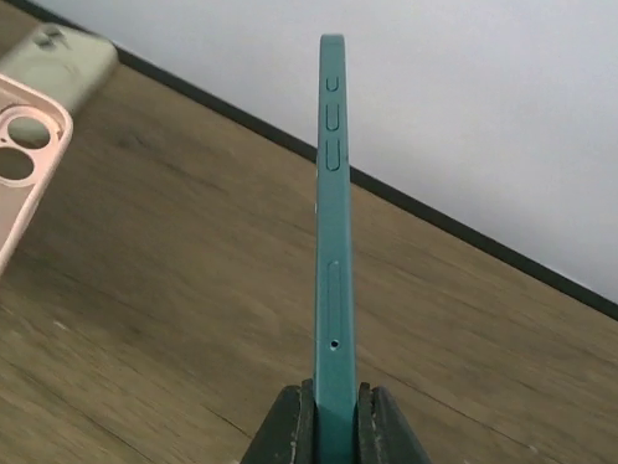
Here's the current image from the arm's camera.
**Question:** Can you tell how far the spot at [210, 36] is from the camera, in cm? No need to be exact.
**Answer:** ~50 centimeters

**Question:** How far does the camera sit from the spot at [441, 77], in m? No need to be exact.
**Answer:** ~0.42 meters

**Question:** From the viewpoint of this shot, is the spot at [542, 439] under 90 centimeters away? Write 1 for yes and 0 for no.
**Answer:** 1

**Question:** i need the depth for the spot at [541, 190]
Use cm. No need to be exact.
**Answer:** ~44 centimeters

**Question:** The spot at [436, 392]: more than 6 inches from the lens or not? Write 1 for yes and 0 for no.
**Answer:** 1

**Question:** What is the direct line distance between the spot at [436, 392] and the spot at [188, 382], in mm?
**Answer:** ~184 millimeters

